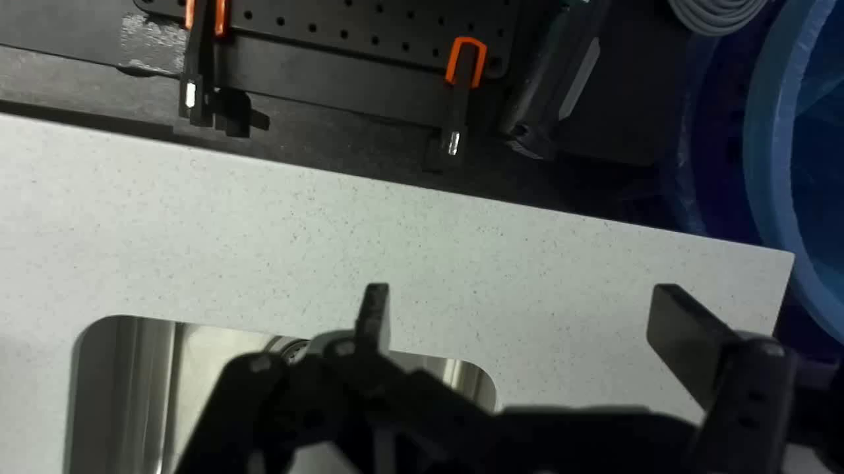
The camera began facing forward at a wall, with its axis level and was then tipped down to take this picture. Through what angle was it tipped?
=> About 80 degrees
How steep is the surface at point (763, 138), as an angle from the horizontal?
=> About 90 degrees
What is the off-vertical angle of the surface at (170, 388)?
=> About 63 degrees
